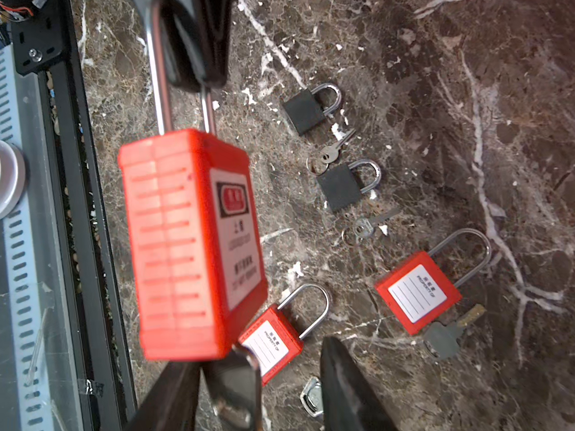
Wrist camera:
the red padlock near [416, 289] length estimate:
3.6 in
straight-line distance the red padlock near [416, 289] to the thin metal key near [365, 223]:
2.3 in
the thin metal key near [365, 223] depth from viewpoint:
10.1 in
